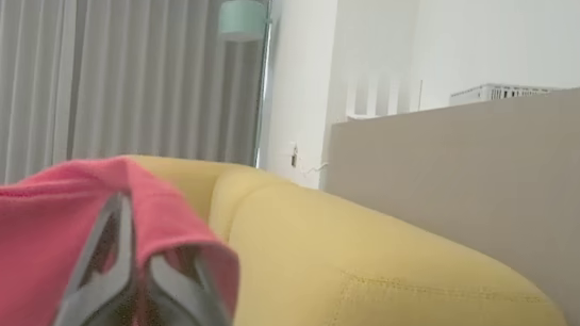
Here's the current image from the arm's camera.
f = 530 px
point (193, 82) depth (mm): 3788
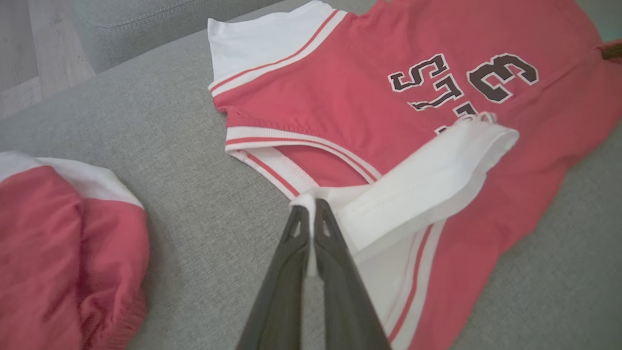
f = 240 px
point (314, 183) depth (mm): 165
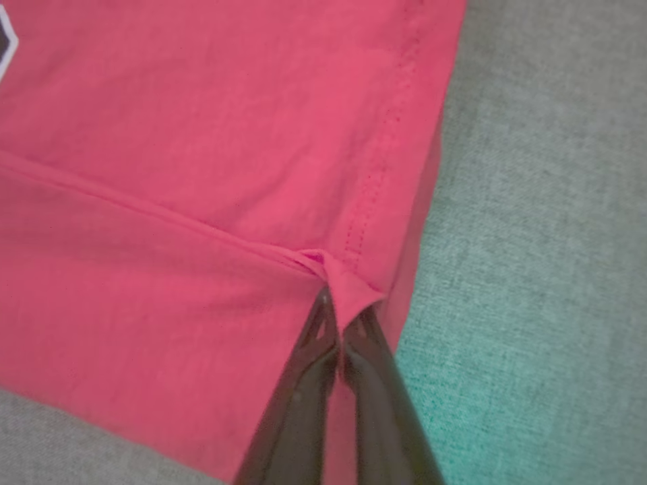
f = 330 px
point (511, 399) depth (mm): 98
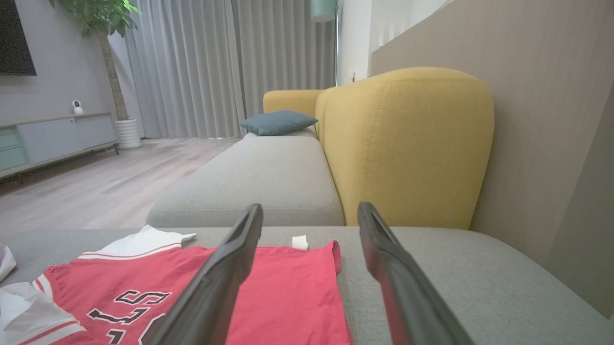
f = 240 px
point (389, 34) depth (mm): 1537
